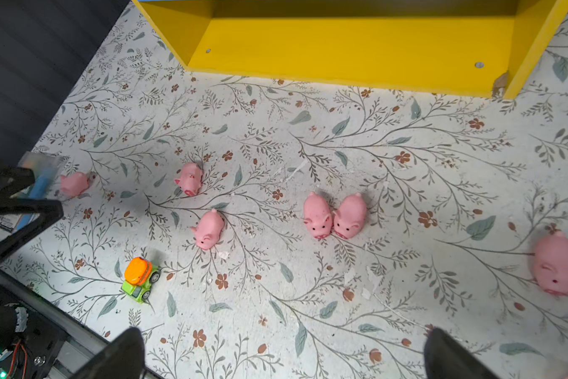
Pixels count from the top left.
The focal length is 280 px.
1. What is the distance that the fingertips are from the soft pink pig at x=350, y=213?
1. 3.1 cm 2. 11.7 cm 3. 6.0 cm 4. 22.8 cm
4
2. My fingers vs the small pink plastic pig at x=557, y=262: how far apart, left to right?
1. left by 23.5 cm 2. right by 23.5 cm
2
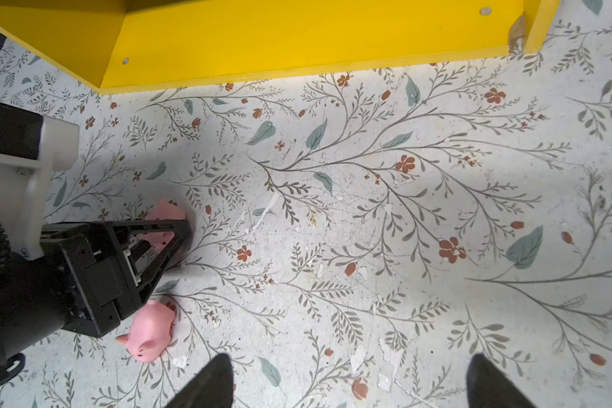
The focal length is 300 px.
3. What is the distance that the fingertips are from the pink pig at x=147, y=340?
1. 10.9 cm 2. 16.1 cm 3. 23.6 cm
3
